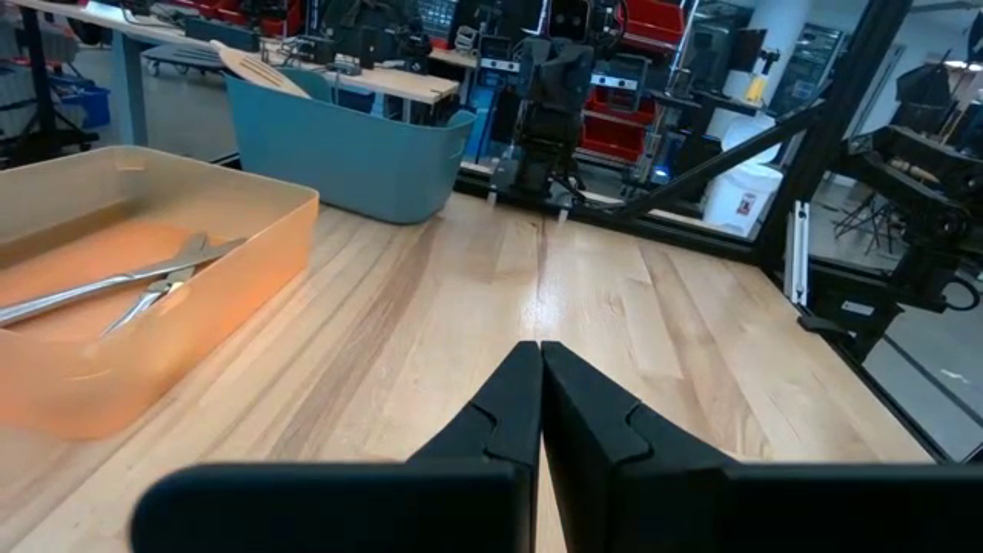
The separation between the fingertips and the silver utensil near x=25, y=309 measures 36.7 cm.
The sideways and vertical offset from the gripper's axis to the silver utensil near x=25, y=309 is 30.7 cm left and 6.7 cm down.
